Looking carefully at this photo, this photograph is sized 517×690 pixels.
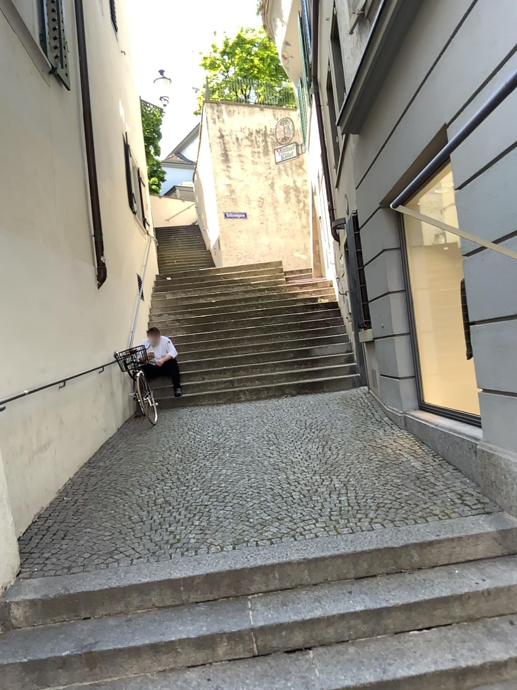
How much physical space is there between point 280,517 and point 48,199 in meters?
3.36

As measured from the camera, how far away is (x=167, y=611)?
2.78 metres

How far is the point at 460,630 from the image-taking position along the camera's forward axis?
8.43 ft

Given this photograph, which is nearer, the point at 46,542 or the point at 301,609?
the point at 301,609

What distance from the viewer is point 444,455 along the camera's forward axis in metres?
4.20

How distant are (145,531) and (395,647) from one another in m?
1.63

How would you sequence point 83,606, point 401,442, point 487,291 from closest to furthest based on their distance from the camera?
point 83,606, point 487,291, point 401,442

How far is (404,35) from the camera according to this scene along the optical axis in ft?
13.2

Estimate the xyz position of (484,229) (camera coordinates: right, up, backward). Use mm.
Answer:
(1207, 610, -3080)

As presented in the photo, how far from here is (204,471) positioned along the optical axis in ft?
15.3

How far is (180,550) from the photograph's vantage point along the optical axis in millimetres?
3146

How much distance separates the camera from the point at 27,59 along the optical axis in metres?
4.58

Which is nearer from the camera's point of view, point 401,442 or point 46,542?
point 46,542

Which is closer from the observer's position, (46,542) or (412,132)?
(46,542)

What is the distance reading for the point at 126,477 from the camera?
186 inches

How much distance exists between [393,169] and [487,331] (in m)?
1.86

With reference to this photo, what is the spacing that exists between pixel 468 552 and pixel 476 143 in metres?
2.12

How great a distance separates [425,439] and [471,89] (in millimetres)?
2676

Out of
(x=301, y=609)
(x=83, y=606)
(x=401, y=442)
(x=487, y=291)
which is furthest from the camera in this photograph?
(x=401, y=442)

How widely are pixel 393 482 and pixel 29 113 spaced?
3950 mm

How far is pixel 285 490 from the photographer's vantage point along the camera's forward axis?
157 inches

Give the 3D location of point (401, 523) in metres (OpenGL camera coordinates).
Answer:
(0.78, -0.99, -3.18)

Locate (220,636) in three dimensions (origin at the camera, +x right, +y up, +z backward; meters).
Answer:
(-0.17, -1.30, -2.56)
